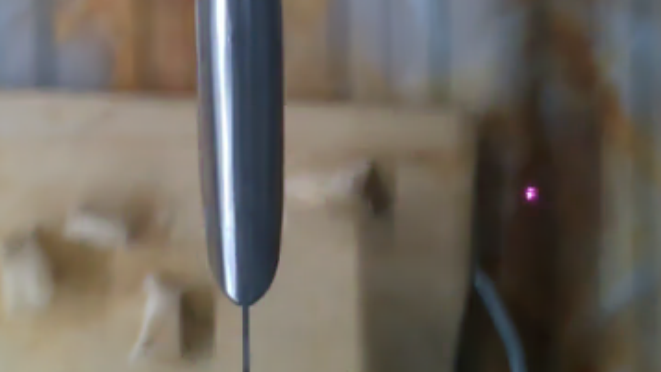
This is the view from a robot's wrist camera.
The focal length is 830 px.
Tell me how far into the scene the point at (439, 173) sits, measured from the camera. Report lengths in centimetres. Roughly 33 cm.
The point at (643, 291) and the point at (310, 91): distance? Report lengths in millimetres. Roughly 157 mm.
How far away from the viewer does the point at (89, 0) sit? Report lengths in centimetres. Roughly 33 cm.
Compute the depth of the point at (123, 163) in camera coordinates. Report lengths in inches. Roughly 13 in.
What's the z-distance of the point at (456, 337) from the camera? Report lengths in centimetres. Roughly 33 cm.
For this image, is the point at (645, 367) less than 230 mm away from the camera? No.
